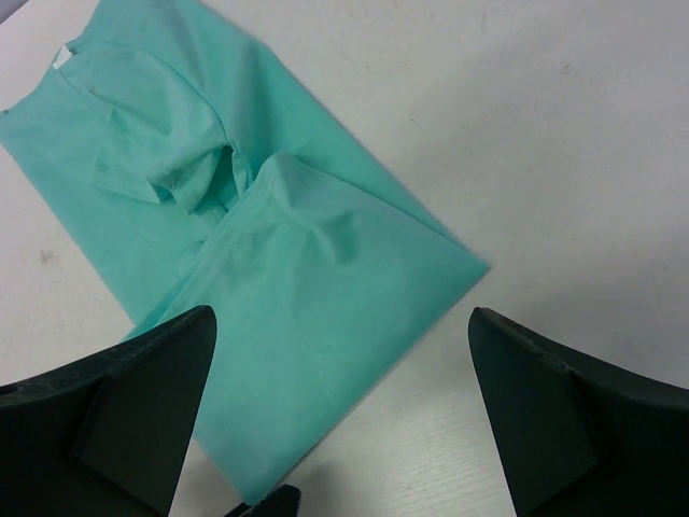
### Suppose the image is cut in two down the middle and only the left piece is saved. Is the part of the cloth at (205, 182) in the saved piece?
yes

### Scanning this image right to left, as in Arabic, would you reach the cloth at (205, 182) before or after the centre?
after

